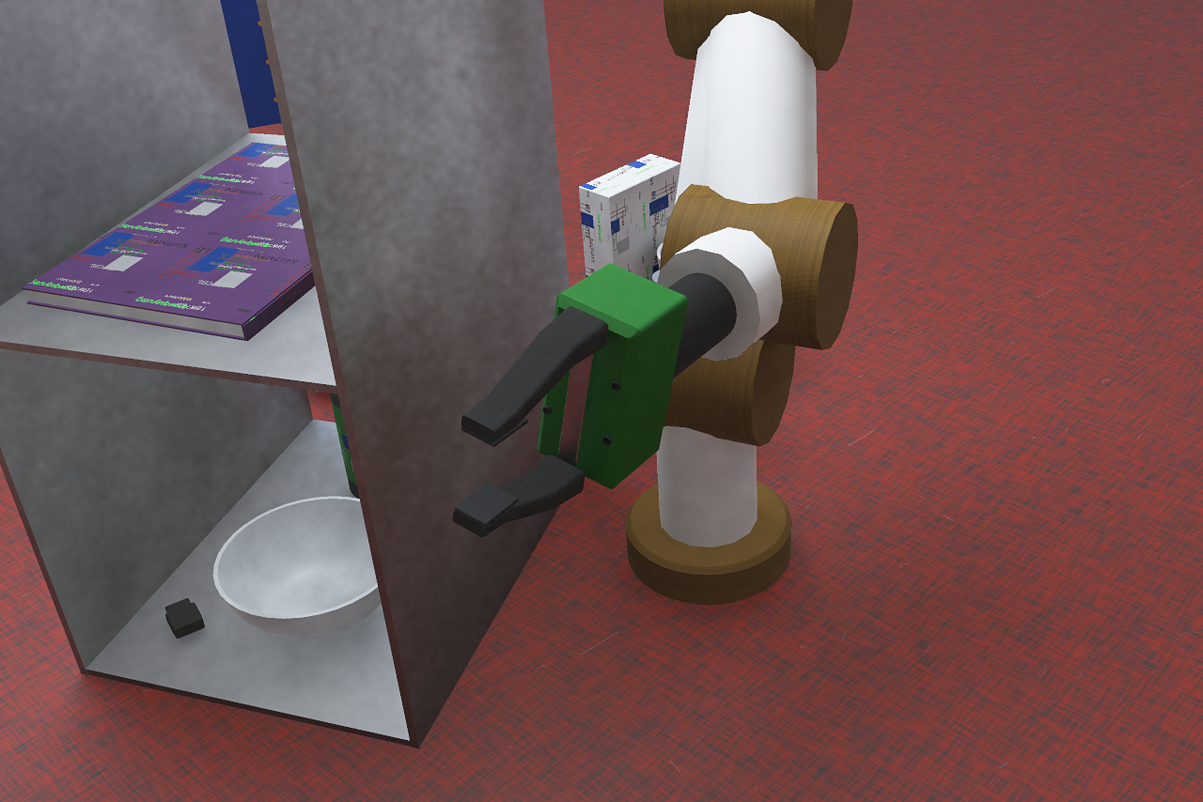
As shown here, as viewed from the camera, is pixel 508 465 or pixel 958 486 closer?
pixel 508 465

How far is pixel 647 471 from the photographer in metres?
1.066

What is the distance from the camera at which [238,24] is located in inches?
49.66

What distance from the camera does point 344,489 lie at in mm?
1063

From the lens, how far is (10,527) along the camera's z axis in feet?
3.475

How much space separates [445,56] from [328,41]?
13.1 cm

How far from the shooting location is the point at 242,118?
100.2 centimetres

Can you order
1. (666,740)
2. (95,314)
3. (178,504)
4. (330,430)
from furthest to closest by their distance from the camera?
1. (330,430)
2. (178,504)
3. (666,740)
4. (95,314)

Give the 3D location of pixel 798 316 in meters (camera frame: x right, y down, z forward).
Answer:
(0.117, -0.050, 0.778)

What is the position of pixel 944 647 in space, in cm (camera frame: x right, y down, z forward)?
(22.9, 16.5, 87.5)

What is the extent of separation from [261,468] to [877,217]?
2.391ft

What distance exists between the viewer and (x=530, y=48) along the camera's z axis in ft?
2.839

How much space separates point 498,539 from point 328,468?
0.236 m

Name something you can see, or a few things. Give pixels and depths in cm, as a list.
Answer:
- bowl [301, 569]: 96.8 cm
- book [197, 254]: 80.7 cm

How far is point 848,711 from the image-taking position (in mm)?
833

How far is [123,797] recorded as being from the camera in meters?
0.813

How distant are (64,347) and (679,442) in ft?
1.277

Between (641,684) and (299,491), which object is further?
(299,491)
